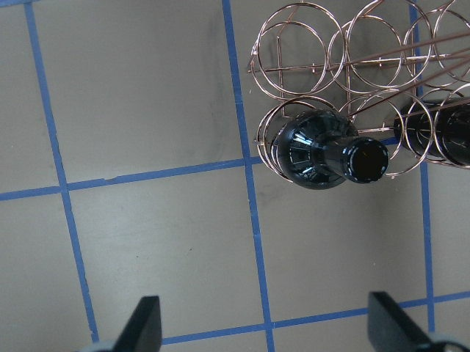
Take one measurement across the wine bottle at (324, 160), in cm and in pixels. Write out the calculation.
Physical span ≈ 6.5 cm
Opposite edges: (306, 187), (351, 124)
Span in pixels = √((351 - 306)² + (187 - 124)²) = 77 px
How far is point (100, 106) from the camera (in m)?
0.433
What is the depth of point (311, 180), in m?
0.289
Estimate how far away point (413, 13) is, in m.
0.432
